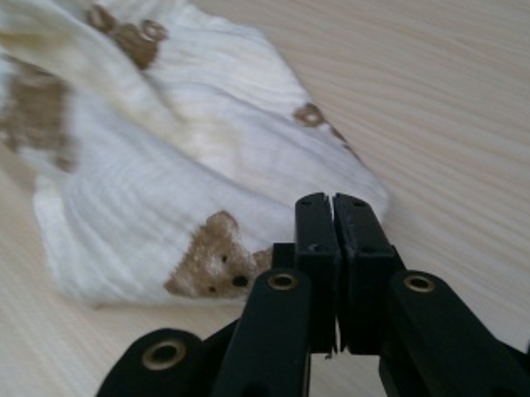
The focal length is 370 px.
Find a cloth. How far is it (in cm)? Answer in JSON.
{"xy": [141, 96], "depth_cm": 18.4}
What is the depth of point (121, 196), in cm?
13.0
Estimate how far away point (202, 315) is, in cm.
15.0
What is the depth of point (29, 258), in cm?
17.7
